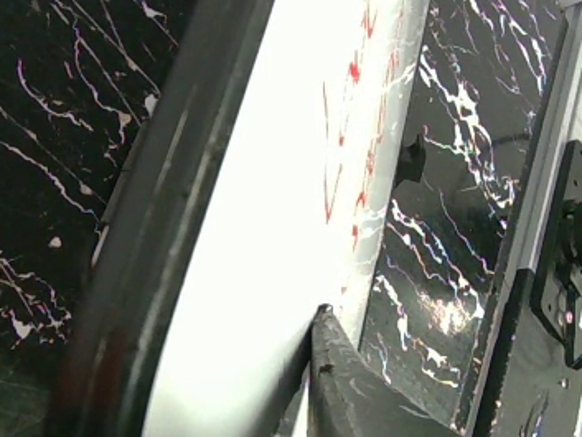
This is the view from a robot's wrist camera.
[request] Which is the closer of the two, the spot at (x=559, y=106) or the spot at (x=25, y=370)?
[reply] The spot at (x=25, y=370)
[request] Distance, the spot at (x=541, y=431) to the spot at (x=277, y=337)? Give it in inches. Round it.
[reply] 18 inches
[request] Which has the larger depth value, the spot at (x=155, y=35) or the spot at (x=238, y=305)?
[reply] The spot at (x=155, y=35)
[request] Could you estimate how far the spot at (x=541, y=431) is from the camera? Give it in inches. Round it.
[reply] 20 inches
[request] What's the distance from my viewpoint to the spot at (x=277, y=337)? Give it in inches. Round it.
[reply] 4 inches
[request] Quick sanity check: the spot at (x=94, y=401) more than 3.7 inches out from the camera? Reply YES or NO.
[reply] NO
